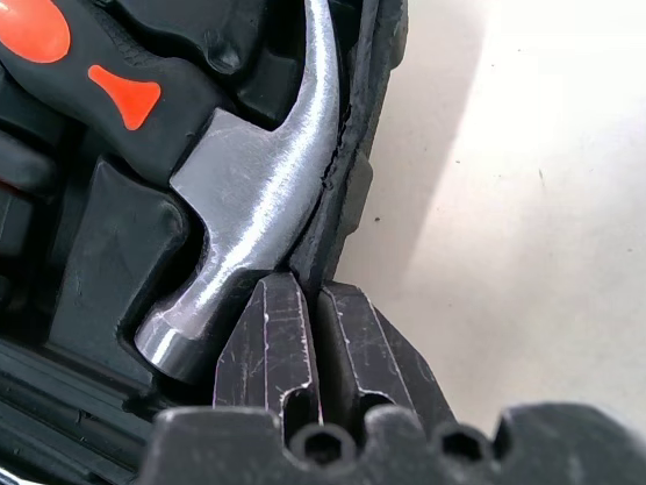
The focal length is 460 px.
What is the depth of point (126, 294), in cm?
11.2
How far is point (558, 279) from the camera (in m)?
0.117
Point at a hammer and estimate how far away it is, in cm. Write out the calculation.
Position in the image: (256, 198)
Edges: (140, 351), (336, 52)
Apparent size = √((336 - 140)² + (351 - 52)²) = 358 px
Actual size ≈ 7.3 cm
Depth = focal length × actual size / apparent size = 460 × 7.3 / 358 = 9.4 cm
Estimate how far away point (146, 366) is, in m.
0.095
